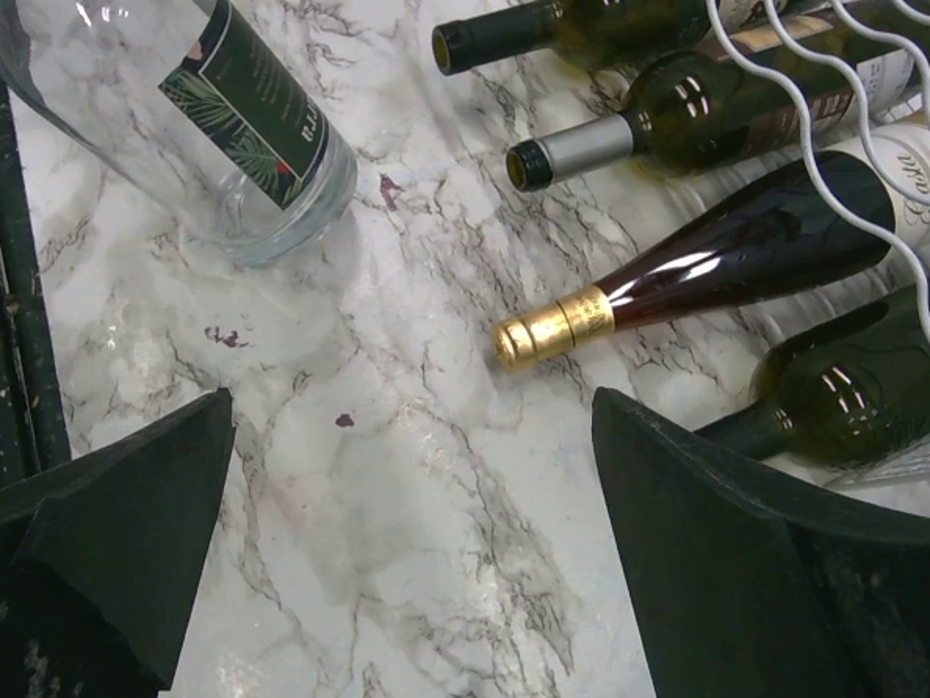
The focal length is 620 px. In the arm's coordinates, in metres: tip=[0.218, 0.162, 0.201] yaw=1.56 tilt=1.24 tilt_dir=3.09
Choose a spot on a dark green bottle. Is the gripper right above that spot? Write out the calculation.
Dark green bottle: pixel (841, 392)
Spot straight below the gripper: (384, 493)
Error right in the image ≈ 0.220 m
Error up in the image ≈ 0.040 m
Image right, in the arm's axes = (cos(yaw), sin(yaw)) = (cos(1.56), sin(1.56)) = (0.011, 1.000)
Image up, in the arm's axes = (-sin(yaw), cos(yaw)) = (-1.000, 0.011)
Move = error right * image right + error up * image up = 0.220 * (0.011, 1.000) + 0.040 * (-1.000, 0.011) = (-0.038, 0.220) m
New position = tip + move = (0.218, 0.162) + (-0.038, 0.220) = (0.180, 0.382) m
Distance to move = sqrt((-0.038)^2 + 0.220^2) = 0.223 m
Lined up (within 0.02 m)? 0.223 >= 0.02, so no
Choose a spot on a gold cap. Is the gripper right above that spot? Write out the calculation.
Gold cap: pixel (548, 331)
Spot straight below the gripper: (384, 493)
Error right in the image ≈ 0.084 m
Error up in the image ≈ 0.080 m
Image right, in the arm's axes = (cos(yaw), sin(yaw)) = (cos(1.56), sin(1.56)) = (0.011, 1.000)
Image up, in the arm's axes = (-sin(yaw), cos(yaw)) = (-1.000, 0.011)
Move = error right * image right + error up * image up = 0.084 * (0.011, 1.000) + 0.080 * (-1.000, 0.011) = (-0.079, 0.085) m
New position = tip + move = (0.218, 0.162) + (-0.079, 0.085) = (0.139, 0.247) m
Distance to move = sqrt((-0.079)^2 + 0.085^2) = 0.116 m
Lined up (within 0.02 m)? 0.116 >= 0.02, so no
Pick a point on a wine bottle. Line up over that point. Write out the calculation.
Wine bottle: pixel (619, 5)
Spot straight below the gripper: (384, 493)
Error right in the image ≈ 0.133 m
Error up in the image ≈ 0.277 m
Image right, in the arm's axes = (cos(yaw), sin(yaw)) = (cos(1.56), sin(1.56)) = (0.011, 1.000)
Image up, in the arm's axes = (-sin(yaw), cos(yaw)) = (-1.000, 0.011)
Move = error right * image right + error up * image up = 0.133 * (0.011, 1.000) + 0.277 * (-1.000, 0.011) = (-0.276, 0.136) m
New position = tip + move = (0.218, 0.162) + (-0.276, 0.136) = (-0.058, 0.298) m
Distance to move = sqrt((-0.276)^2 + 0.136^2) = 0.308 m
Lined up already (within 0.02 m)? 0.308 >= 0.02, so no
